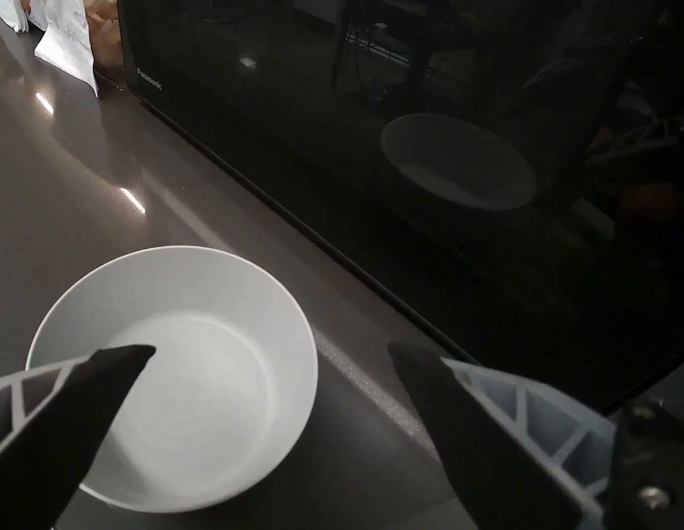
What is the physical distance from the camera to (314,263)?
266 mm

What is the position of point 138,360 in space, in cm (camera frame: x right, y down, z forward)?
(-5.3, 2.6, 10.0)

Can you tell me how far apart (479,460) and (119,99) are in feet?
1.33

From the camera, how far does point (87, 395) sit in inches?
3.05

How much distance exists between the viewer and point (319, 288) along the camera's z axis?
25.3 centimetres

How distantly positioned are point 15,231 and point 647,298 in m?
0.34

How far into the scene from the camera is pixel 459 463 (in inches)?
3.39

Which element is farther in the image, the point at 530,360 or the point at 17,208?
the point at 17,208

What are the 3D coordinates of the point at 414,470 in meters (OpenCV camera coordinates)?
(0.037, 0.098, 0.195)

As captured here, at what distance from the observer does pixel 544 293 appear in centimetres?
18.0

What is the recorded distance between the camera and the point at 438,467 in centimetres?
19.9

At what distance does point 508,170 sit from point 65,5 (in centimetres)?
39.9

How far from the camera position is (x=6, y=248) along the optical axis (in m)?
0.21

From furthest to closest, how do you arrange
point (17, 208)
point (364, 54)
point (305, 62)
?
1. point (17, 208)
2. point (305, 62)
3. point (364, 54)

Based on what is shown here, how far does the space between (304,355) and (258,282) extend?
0.04m

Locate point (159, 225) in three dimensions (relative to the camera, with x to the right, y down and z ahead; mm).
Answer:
(-121, -27, 255)

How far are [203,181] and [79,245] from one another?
103mm

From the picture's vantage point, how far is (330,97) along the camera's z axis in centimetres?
20.1

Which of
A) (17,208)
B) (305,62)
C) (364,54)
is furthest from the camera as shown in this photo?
(17,208)

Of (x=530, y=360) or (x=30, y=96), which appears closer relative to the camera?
(x=530, y=360)

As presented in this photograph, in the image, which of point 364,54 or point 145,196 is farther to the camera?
point 145,196

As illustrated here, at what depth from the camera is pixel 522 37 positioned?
13.6cm

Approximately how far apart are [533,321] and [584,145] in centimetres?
8.2
